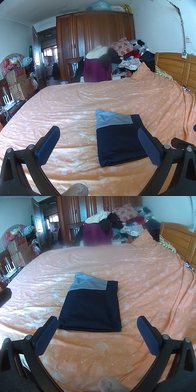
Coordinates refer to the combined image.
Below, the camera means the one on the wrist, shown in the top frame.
the purple coat located at column 97, row 71 depth beyond the surface at column 155, row 74: 56 centimetres
the wardrobe located at column 94, row 34 depth estimate: 207 centimetres
range to the orange bedspread located at column 85, row 102: 74 centimetres
dist the purple coat located at column 97, row 71 to the orange bedspread located at column 85, row 102: 114 centimetres
lens-to-surface at column 73, row 43 distance: 214 centimetres
nearest to cam (the surface at column 103, row 64|the surface at column 81, row 165): the surface at column 81, row 165
range to the surface at column 89, row 66: 173 centimetres
distance camera to the surface at column 141, row 33: 177 centimetres
